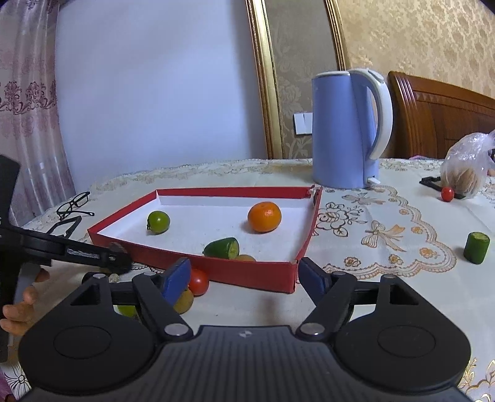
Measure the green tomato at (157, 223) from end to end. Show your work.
Real span ≈ 3.5 cm
Opposite edges: (157, 234), (159, 210)
Span in the image = √((159 - 157)² + (234 - 210)²) = 24 px
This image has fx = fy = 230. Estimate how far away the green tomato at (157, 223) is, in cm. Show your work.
Distance = focal length · real span / span in the image = 230 · 3.5 / 24 = 33.5 cm
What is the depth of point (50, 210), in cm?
58.2
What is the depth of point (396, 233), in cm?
24.9
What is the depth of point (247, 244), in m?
0.284
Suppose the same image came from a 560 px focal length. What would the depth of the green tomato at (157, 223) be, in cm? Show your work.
Distance = focal length · real span / span in the image = 560 · 3.5 / 24 = 81.7 cm
